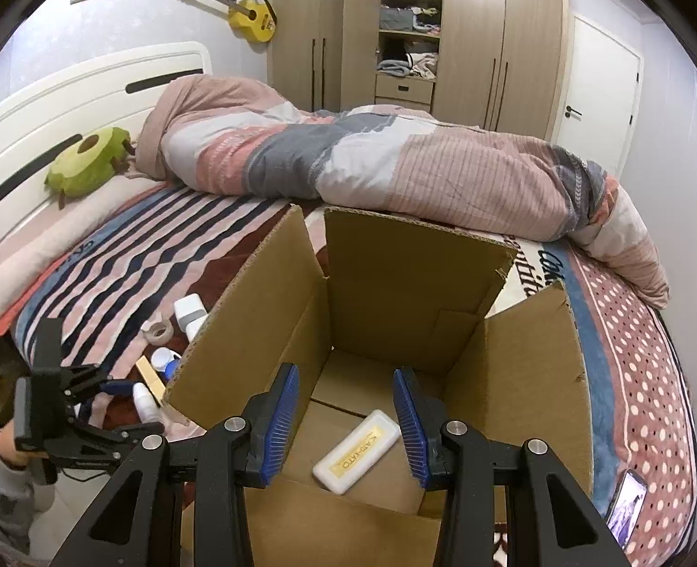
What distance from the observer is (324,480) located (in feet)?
0.636

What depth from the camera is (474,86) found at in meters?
1.415

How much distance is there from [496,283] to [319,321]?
0.484ft

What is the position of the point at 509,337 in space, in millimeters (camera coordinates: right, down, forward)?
(109, 35, 167)

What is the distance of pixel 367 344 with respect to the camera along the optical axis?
278mm

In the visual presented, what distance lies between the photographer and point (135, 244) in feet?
1.587

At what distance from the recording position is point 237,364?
0.141 meters

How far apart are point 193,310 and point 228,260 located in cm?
12.1

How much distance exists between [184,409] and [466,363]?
0.681ft

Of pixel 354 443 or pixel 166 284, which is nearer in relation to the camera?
pixel 354 443

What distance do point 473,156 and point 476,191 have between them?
0.076 meters

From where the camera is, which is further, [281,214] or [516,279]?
[281,214]

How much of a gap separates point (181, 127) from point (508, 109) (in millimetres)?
1888

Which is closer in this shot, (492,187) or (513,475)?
(513,475)

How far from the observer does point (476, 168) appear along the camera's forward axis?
498 millimetres

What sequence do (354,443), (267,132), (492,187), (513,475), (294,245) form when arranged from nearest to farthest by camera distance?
(513,475)
(294,245)
(354,443)
(492,187)
(267,132)

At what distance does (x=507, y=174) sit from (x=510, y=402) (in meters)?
0.511

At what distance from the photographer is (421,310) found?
0.220 metres

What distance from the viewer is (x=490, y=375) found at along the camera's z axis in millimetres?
164

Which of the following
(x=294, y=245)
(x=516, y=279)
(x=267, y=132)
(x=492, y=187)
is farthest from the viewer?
(x=267, y=132)

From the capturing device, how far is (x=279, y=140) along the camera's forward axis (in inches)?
22.38

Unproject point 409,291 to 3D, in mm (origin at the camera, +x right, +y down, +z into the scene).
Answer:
(46, 6, 211)

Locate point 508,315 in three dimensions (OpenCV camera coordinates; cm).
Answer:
(11.5, 2.2, 18.0)
